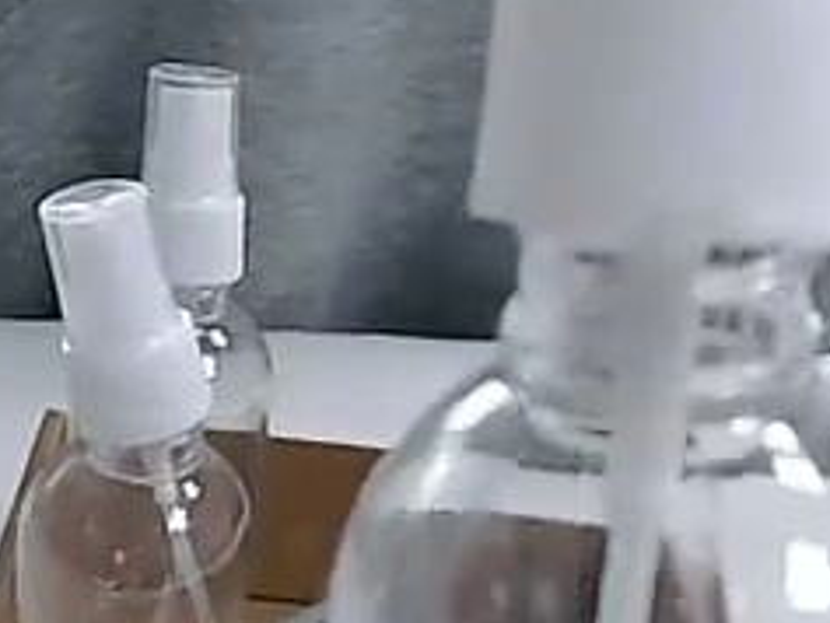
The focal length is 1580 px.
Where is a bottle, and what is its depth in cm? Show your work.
Location: (134, 526)
Opposite edges: (26, 500), (250, 500)
Apparent size = 250 - 26 = 224 px
Physical size ≈ 4.2 cm
Depth = focal length × physical size / apparent size = 1580 × 4.2 / 224 = 29.6 cm
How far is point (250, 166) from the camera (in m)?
0.453
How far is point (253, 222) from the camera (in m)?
0.464
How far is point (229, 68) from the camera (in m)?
0.436
